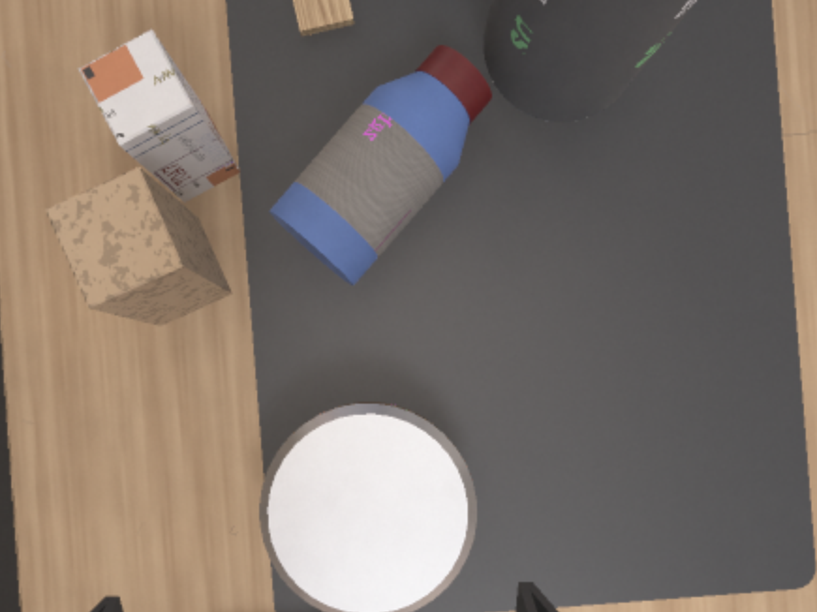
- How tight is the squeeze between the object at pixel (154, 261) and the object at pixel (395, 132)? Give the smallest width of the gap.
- approximately 30 mm
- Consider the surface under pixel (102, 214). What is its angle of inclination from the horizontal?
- approximately 0 degrees
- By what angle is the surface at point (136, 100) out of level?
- approximately 0 degrees
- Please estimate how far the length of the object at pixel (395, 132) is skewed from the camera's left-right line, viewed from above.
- approximately 49 degrees
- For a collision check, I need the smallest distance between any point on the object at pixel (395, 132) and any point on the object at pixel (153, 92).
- approximately 26 mm
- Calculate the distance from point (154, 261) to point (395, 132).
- approximately 102 mm
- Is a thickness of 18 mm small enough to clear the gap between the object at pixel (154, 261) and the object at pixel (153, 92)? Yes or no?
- no
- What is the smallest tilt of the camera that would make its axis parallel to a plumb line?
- approximately 6 degrees
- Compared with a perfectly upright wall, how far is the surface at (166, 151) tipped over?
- approximately 0 degrees
